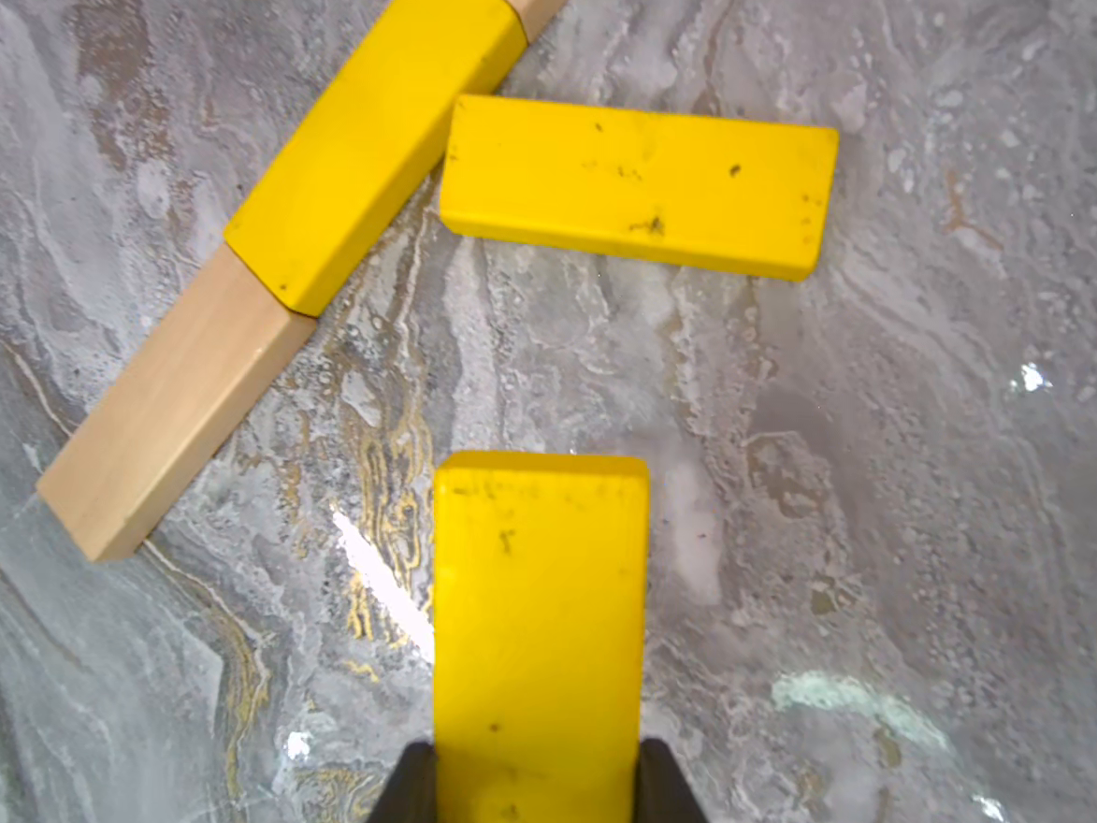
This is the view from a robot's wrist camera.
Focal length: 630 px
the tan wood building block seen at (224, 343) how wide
Around 0.032 meters.
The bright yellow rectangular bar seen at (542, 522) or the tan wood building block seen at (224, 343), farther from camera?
The tan wood building block.
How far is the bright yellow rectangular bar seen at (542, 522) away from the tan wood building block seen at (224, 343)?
Around 0.123 meters.
